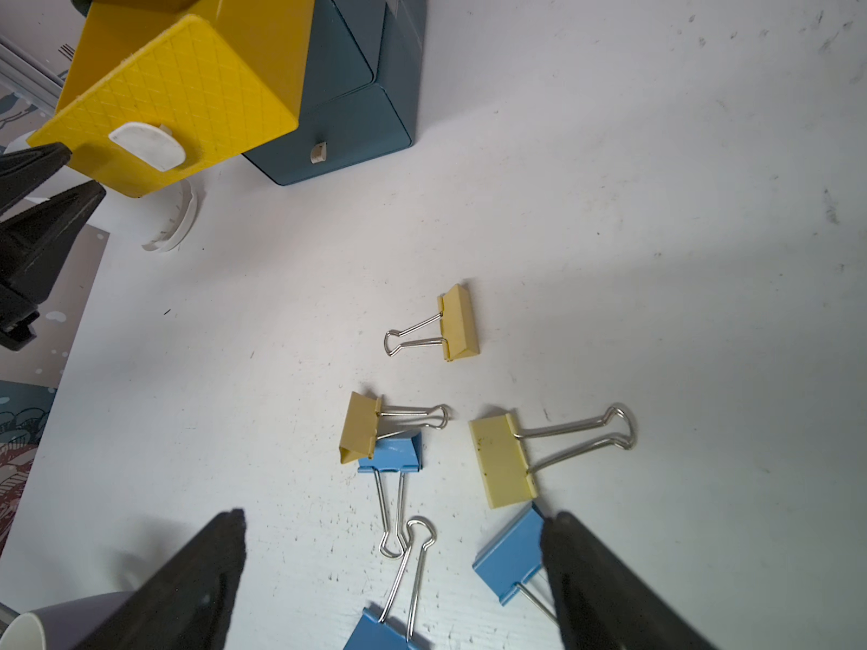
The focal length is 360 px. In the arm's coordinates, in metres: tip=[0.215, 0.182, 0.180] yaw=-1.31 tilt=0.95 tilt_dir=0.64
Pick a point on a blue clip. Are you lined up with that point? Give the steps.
Blue clip: at (397, 452)
Going straight down, the gripper lands at: (509, 505)
Gap right in the picture ≈ -0.078 m
Gap up in the picture ≈ 0.031 m
Picture right, in the arm's axes = (cos(yaw), sin(yaw)) = (cos(-1.31), sin(-1.31)) = (0.258, -0.966)
Picture up, in the arm's axes = (-sin(yaw), cos(yaw)) = (0.966, 0.258)
Move = gap right * picture right + gap up * picture up = -0.078 * (0.258, -0.966) + 0.031 * (0.966, 0.258) = (0.010, 0.083) m
Target = tip + move = (0.215, 0.182) + (0.010, 0.083) = (0.225, 0.265) m
Length of the move = sqrt(0.010^2 + 0.083^2) = 0.084 m
Lined up (within 0.02 m)? 0.084 >= 0.02, so no
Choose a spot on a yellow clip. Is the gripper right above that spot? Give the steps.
Yellow clip: at (459, 339)
Going straight down, the gripper lands at: (509, 505)
Gap right in the picture ≈ -0.025 m
Gap up in the picture ≈ 0.105 m
Picture right, in the arm's axes = (cos(yaw), sin(yaw)) = (cos(-1.31), sin(-1.31)) = (0.258, -0.966)
Picture up, in the arm's axes = (-sin(yaw), cos(yaw)) = (0.966, 0.258)
Move = gap right * picture right + gap up * picture up = -0.025 * (0.258, -0.966) + 0.105 * (0.966, 0.258) = (0.095, 0.051) m
Target = tip + move = (0.215, 0.182) + (0.095, 0.051) = (0.310, 0.233) m
Length of the move = sqrt(0.095^2 + 0.051^2) = 0.108 m
Lined up (within 0.02 m)? 0.108 >= 0.02, so no
